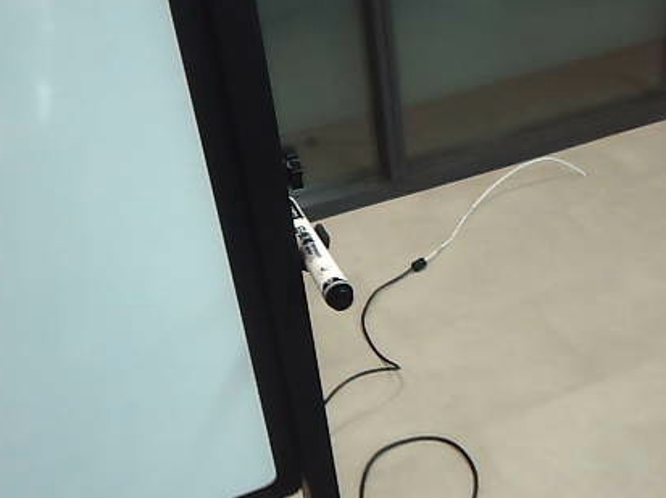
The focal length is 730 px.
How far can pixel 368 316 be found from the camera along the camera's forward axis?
5.977ft

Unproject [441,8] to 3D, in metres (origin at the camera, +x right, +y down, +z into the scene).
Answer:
(0.303, -0.674, 2.035)

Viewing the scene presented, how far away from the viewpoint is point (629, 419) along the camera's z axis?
1.42m

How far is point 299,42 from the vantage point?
1.97 m

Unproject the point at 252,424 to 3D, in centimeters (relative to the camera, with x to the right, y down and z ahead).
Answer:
(-5.2, 11.4, 48.1)

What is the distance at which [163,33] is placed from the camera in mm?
349

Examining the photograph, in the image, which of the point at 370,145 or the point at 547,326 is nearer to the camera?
the point at 547,326

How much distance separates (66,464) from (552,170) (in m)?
2.11

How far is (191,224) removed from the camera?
0.40 meters

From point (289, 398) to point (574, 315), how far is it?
4.574 ft

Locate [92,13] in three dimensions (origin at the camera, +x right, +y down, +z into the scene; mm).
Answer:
(-108, -106, 336)

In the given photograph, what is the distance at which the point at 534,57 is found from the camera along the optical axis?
221.6 centimetres

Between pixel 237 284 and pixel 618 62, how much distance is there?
223.7 centimetres

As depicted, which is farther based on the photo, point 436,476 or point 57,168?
point 436,476

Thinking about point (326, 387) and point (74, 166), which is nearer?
point (74, 166)

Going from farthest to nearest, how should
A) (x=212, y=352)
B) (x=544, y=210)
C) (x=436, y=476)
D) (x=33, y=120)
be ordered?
(x=544, y=210) > (x=436, y=476) > (x=212, y=352) > (x=33, y=120)

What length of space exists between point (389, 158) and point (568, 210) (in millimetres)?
551

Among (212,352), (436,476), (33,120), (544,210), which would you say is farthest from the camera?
(544,210)

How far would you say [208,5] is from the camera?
33.5cm

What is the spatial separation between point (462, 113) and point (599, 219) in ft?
1.72

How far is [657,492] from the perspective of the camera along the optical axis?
1274 mm

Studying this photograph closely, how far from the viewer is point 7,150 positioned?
0.35 meters

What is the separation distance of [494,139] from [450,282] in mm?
648
